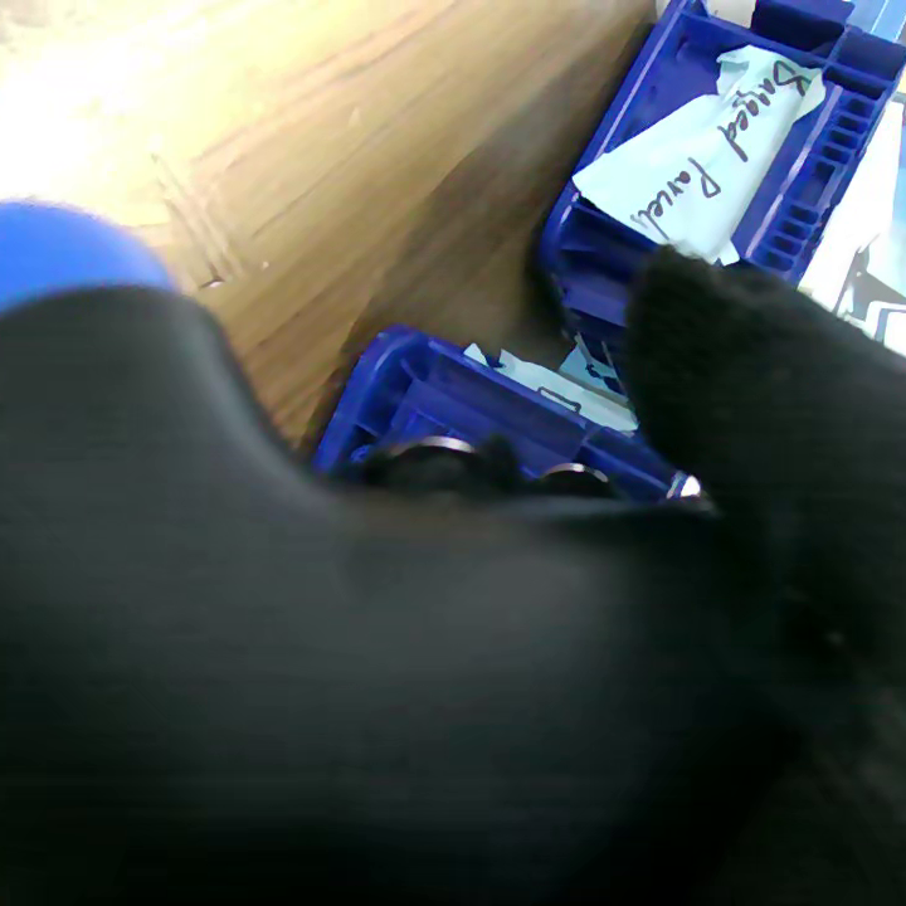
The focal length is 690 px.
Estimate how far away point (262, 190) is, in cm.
20.6
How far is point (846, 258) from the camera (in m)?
0.719
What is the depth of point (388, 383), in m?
0.285
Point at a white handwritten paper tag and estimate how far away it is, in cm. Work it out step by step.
Pixel: (671, 184)
Endpoints: (646, 235), (747, 47)
Size in pixels = sqrt((747 - 646)^2 + (235 - 47)^2) = 213 px
Real size ≈ 12.1 cm
Depth = focal length * real size / size in pixels = 690 * 12.1 / 213 = 39.2 cm
